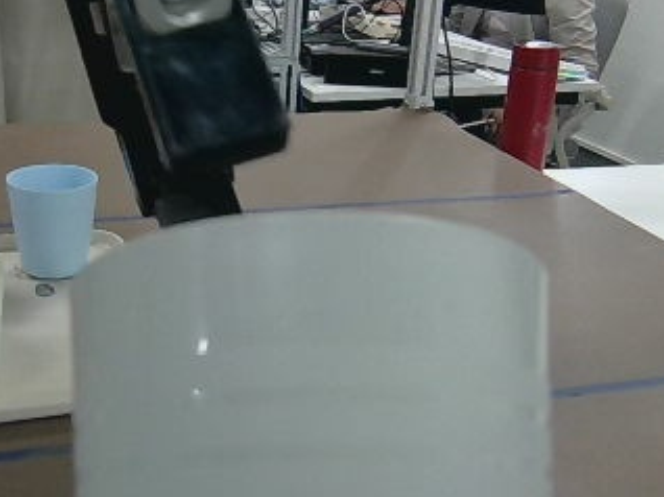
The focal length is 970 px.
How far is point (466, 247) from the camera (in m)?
0.116
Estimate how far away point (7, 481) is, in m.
0.557
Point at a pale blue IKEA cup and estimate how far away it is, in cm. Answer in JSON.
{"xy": [53, 199], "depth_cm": 78.8}
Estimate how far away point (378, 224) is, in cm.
11.2
